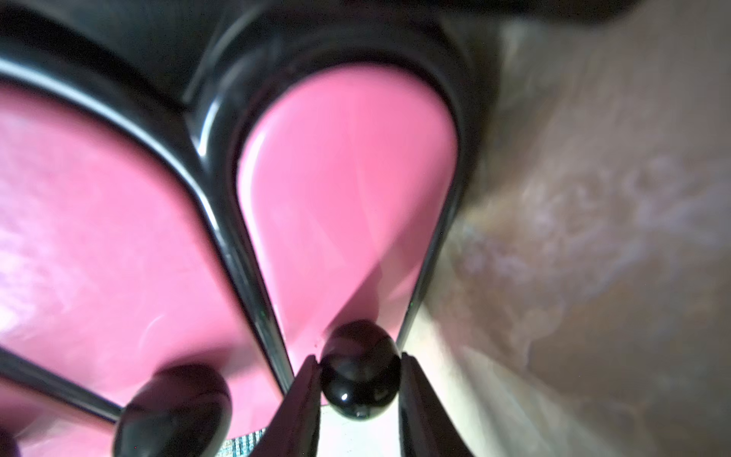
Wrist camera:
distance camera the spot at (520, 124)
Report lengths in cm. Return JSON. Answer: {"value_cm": 5}
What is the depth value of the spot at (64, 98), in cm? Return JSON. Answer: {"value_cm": 4}
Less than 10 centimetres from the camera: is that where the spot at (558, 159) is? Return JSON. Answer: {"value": true}
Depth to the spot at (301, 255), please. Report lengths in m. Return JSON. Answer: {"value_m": 0.07}
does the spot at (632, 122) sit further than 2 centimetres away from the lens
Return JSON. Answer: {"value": true}
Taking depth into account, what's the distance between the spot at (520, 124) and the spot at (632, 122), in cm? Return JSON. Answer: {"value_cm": 2}
